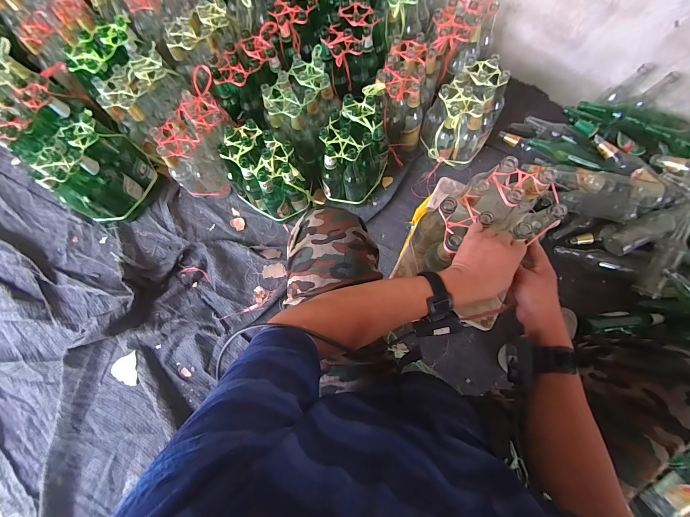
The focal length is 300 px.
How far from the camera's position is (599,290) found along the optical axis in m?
1.011

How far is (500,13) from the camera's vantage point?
1030 millimetres

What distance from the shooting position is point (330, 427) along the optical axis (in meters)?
0.271

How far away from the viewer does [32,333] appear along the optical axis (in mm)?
983

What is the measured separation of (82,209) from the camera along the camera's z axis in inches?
39.58

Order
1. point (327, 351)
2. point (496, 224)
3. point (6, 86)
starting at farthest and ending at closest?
point (6, 86) → point (496, 224) → point (327, 351)

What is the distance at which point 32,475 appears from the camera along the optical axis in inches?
34.13

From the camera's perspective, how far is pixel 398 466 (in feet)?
0.825

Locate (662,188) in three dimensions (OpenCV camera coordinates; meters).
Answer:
(0.946, -0.209, 0.897)

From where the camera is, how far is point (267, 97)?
904 mm

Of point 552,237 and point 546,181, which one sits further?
point 552,237

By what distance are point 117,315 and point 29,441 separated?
46.2 centimetres

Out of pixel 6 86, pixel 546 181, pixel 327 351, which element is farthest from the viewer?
pixel 6 86

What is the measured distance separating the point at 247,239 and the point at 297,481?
93.2 centimetres

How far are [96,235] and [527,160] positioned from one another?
157.3 centimetres

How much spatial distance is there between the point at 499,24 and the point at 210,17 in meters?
0.992

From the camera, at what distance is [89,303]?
994 millimetres

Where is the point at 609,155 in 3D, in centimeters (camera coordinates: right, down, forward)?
(82.7, -32.3, 93.8)

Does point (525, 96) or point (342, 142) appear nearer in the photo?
point (342, 142)

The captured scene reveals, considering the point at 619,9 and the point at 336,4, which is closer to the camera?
the point at 619,9

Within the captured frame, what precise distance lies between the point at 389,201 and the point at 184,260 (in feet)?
2.401

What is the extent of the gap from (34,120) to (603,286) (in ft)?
6.226

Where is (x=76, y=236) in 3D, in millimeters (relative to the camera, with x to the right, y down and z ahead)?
(-946, -79, 1060)
